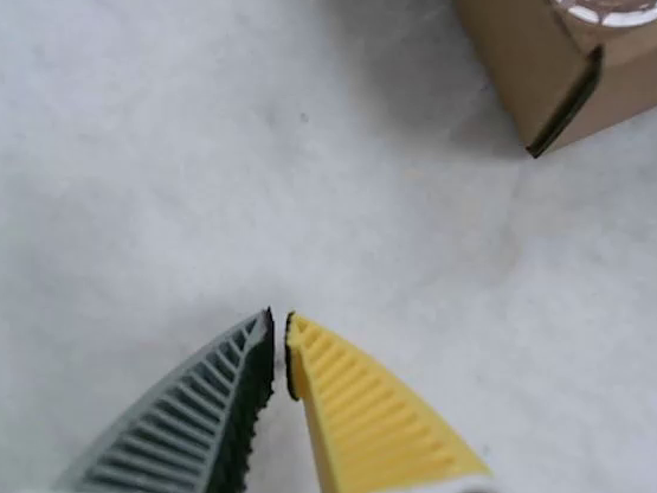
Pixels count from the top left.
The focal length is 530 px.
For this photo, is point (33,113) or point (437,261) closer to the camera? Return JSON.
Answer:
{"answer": "point (437,261)"}
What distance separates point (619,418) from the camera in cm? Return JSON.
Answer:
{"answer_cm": 12.8}
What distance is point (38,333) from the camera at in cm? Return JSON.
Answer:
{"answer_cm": 15.0}
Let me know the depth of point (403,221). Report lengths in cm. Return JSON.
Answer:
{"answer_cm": 13.9}
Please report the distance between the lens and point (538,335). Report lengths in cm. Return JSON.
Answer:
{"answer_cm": 13.3}
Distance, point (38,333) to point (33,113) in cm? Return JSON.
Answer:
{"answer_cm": 6.6}
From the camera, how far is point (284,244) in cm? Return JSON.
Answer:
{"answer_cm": 14.2}
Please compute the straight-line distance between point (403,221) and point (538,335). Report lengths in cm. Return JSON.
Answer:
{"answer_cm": 4.3}
